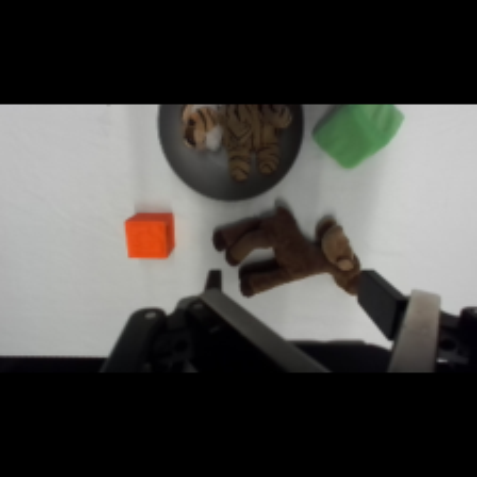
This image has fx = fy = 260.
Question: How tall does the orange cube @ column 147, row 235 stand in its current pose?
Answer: 4.6 centimeters

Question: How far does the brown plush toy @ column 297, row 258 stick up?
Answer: 5.2 centimeters

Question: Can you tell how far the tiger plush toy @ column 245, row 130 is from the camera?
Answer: 28.9 centimeters

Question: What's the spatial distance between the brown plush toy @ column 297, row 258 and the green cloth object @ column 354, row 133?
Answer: 18.1 centimeters

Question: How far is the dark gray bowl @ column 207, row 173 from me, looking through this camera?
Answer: 35.8 centimeters

